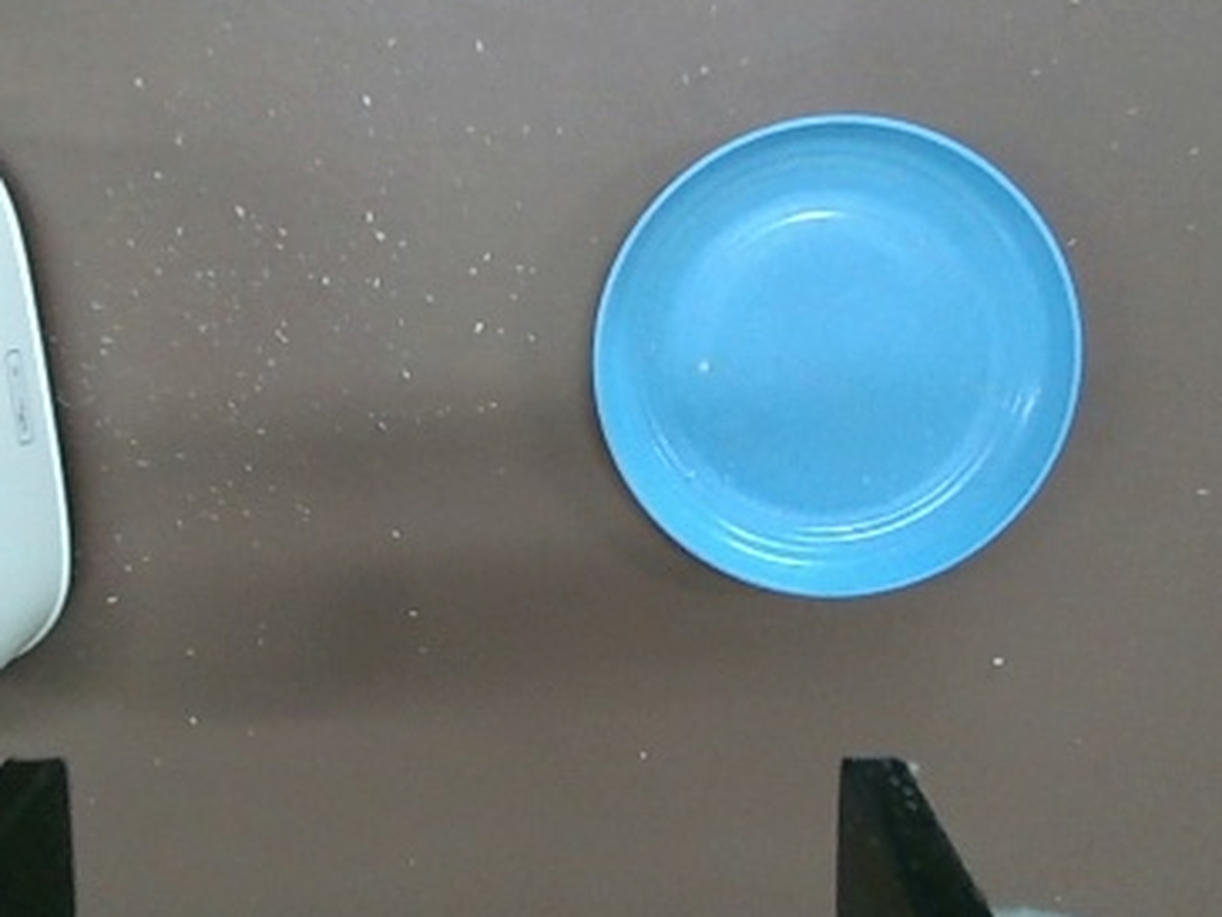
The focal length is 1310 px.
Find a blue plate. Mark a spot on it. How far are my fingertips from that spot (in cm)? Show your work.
Where the fingertips would meet: at (459, 785), depth ≈ 16.4 cm
Blue plate: at (840, 327), depth ≈ 54.0 cm
Forward = object depth - fingertip depth = 54.0 - 16.4 = 37.6 cm
Right of the fingertips ≈ 13.5 cm
Down from the fingertips ≈ -4.8 cm
Total distance = sqrt(forward^2 + right^2 + down^2) = sqrt(37.6^2 + 13.5^2 + (-4.8)^2) = 40.2 cm
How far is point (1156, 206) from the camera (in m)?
0.544
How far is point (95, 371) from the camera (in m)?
0.551
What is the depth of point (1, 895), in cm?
13.1
